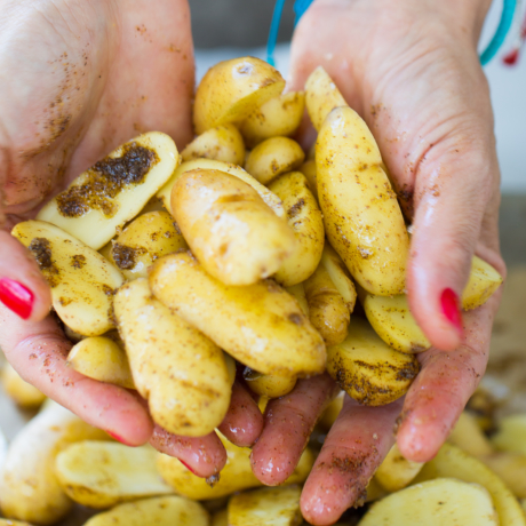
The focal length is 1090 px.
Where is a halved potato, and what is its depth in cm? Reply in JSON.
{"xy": [112, 190], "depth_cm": 29.5}
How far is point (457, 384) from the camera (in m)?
0.259
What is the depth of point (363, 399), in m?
0.271
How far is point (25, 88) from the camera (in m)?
0.276
